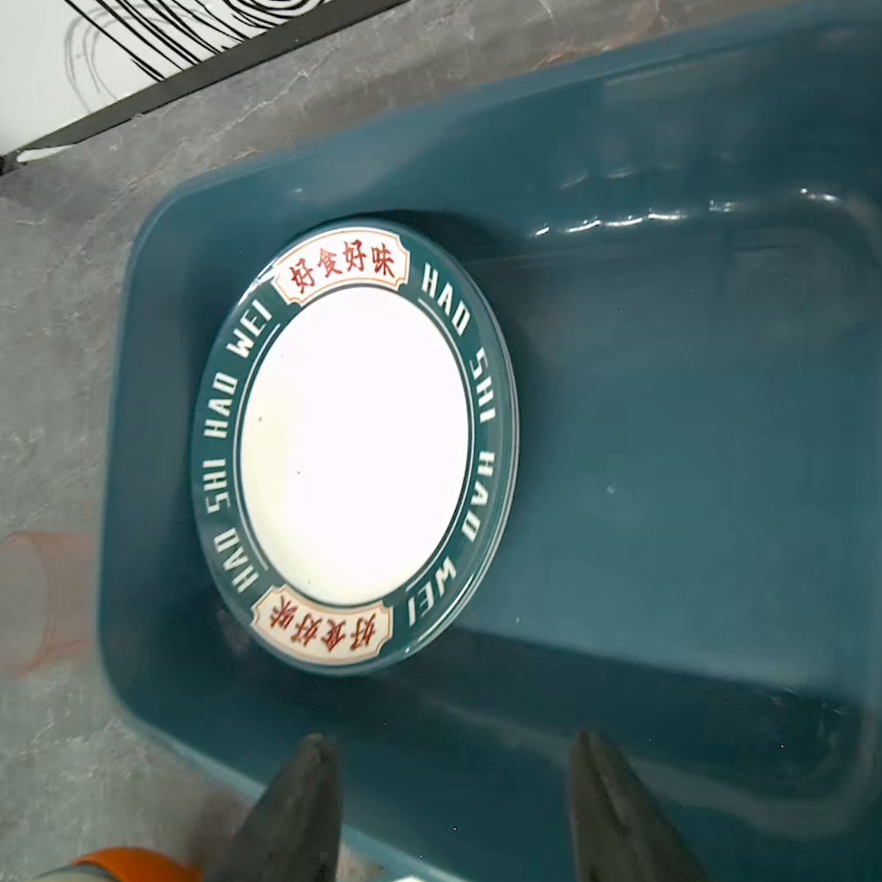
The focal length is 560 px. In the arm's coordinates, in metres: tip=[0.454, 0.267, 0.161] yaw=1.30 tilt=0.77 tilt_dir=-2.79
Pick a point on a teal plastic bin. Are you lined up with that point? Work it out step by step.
Teal plastic bin: pixel (753, 216)
Where the gripper would land if lowered vertically: (626, 623)
Error right in the picture ~ 0.056 m
Error up in the picture ~ 0.143 m
Picture right, in the arm's axes = (cos(yaw), sin(yaw)) = (cos(1.30), sin(1.30)) = (0.267, 0.964)
Picture up, in the arm's axes = (-sin(yaw), cos(yaw)) = (-0.964, 0.267)
Move = error right * picture right + error up * picture up = 0.056 * (0.267, 0.964) + 0.143 * (-0.964, 0.267) = (-0.123, 0.092) m
Target = tip + move = (0.454, 0.267) + (-0.123, 0.092) = (0.331, 0.359) m
Length of the move = sqrt((-0.123)**2 + 0.092**2) = 0.154 m
Lined up (within 0.02 m)? 0.154 >= 0.02, so no
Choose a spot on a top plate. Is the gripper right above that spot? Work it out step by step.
Top plate: pixel (356, 414)
Where the gripper would land if lowered vertically: (626, 623)
Error right in the picture ~ -0.127 m
Error up in the picture ~ 0.089 m
Picture right, in the arm's axes = (cos(yaw), sin(yaw)) = (cos(1.30), sin(1.30)) = (0.267, 0.964)
Picture up, in the arm's axes = (-sin(yaw), cos(yaw)) = (-0.964, 0.267)
Move = error right * picture right + error up * picture up = -0.127 * (0.267, 0.964) + 0.089 * (-0.964, 0.267) = (-0.120, -0.099) m
Target = tip + move = (0.454, 0.267) + (-0.120, -0.099) = (0.334, 0.168) m
Length of the move = sqrt((-0.120)**2 + (-0.099)**2) = 0.156 m
Lined up (within 0.02 m)? 0.156 >= 0.02, so no
